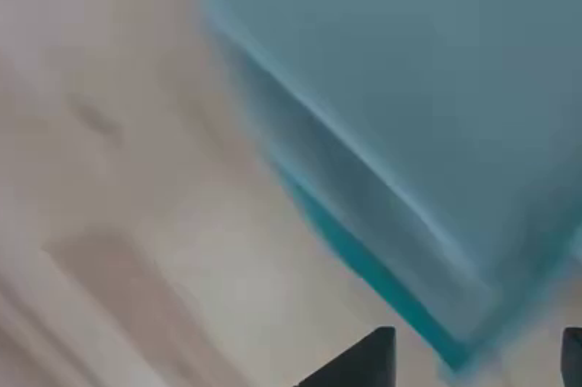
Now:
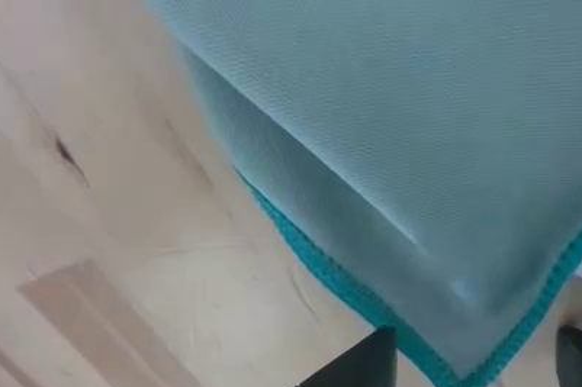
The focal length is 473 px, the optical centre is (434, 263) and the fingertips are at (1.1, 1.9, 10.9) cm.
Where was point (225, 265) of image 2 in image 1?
[247, 234]
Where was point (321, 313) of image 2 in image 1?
[337, 283]
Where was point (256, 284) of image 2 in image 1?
[276, 253]
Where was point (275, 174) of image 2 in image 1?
[300, 151]
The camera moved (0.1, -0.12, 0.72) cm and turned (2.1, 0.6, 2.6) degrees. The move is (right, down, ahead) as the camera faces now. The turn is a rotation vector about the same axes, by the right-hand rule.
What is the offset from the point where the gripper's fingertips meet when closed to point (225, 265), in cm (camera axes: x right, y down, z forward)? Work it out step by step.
Match in image 1: (247, 234)
Lens distortion: small
Corrected for the turn = (247, 234) rotated by (-2.1, -0.6, -2.6) degrees = (241, 260)
Parallax in x = 241 - 225 = 16 px
Pixels from centre = 241 - 434 = -193 px
Depth = (focal length * move right - pixels from centre * move ahead) / parallax = (473 * 0.1 - (-193) * 0.72) / 16 = (47.3 - (-138.96)) / 16 = 186.26 / 16 = 11.6 cm
Right of the camera = (x - centre x) * depth / focal length = (225 - 434) * 11.6 / 473 = -5.1 cm
Down from the camera = (y - centre y) * depth / focal length = (265 - 263) * 11.6 / 473 = 0.0 cm
From the fingertips = (right, down, depth) - fingertips = (-5.1, 0.0, 11.6) - (1.1, 1.9, 10.9) = (-6.2, -1.9, 0.7) cm
Would closing now pinch that exact spot? no
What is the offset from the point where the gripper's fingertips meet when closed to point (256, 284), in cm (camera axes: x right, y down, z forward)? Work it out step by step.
Match in image 1: (276, 253)
Lens distortion: small
Corrected for the turn = (276, 253) rotated by (-2.1, -0.6, -2.6) degrees = (271, 278)
Parallax in x = 271 - 256 = 15 px
Pixels from centre = 271 - 434 = -163 px
Depth = (focal length * move right - pixels from centre * move ahead) / parallax = (473 * 0.1 - (-163) * 0.72) / 15 = (47.3 - (-117.36)) / 15 = 164.66 / 15 = 11.0 cm
Right of the camera = (x - centre x) * depth / focal length = (256 - 434) * 11.0 / 473 = -4.1 cm
Down from the camera = (y - centre y) * depth / focal length = (284 - 263) * 11.0 / 473 = 0.5 cm
From the fingertips = (right, down, depth) - fingertips = (-4.1, 0.5, 11.0) - (1.1, 1.9, 10.9) = (-5.2, -1.4, 0.1) cm
Would closing now pinch that exact spot? no
